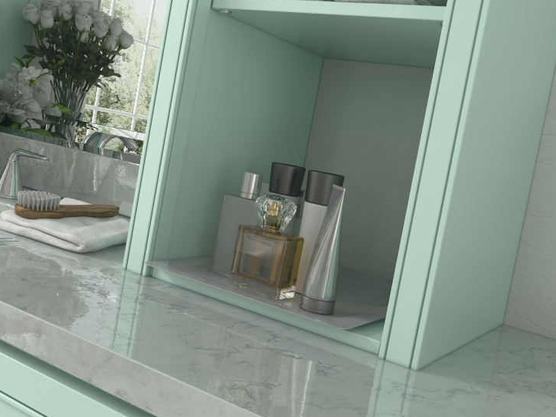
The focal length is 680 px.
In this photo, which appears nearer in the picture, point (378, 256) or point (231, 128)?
point (231, 128)

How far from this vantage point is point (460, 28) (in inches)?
32.2

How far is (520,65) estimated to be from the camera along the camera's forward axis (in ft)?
3.20

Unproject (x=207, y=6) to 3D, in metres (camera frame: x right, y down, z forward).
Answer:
(-0.11, -0.32, 1.05)

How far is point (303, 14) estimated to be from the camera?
38.9 inches

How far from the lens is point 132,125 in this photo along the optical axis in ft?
5.49

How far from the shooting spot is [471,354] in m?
0.97

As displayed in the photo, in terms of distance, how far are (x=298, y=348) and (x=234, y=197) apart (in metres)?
3.41

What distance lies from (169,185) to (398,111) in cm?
50

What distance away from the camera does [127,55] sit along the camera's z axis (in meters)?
1.69

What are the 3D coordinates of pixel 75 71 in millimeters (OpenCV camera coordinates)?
(-538, -362, 1781)

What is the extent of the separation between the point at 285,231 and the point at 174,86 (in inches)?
11.7

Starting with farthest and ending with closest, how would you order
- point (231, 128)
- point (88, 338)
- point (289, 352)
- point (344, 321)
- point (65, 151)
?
point (65, 151) → point (231, 128) → point (344, 321) → point (289, 352) → point (88, 338)

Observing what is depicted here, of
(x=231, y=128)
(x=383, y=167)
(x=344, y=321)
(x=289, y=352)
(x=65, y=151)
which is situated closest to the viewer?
(x=289, y=352)

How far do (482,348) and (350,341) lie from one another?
0.79 feet

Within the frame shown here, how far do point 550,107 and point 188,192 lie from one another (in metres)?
0.64

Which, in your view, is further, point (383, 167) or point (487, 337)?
point (383, 167)

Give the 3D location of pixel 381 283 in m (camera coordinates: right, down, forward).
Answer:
(0.19, 0.14, 1.27)

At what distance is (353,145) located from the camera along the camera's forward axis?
1.37m

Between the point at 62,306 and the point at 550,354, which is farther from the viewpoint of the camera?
the point at 550,354

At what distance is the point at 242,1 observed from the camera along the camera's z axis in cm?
103

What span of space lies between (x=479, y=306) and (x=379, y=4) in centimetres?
48

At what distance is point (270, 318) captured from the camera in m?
0.96
